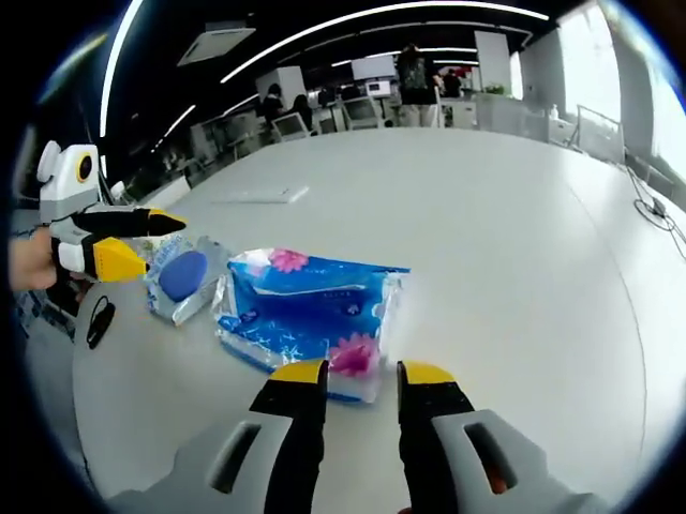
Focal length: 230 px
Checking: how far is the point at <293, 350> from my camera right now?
Roughly 13.6 centimetres from the viewpoint.
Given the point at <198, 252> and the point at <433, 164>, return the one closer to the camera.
It looks like the point at <198, 252> is nearer.
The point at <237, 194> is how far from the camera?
44.6 centimetres.
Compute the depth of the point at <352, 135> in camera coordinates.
70.0 centimetres or so.
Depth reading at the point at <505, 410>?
The camera is 8.4 centimetres from the point at <505, 410>.
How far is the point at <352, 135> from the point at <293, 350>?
75.1 centimetres or so.
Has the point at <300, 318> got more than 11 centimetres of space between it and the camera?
Yes.
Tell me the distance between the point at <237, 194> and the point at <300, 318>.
~42.6 centimetres
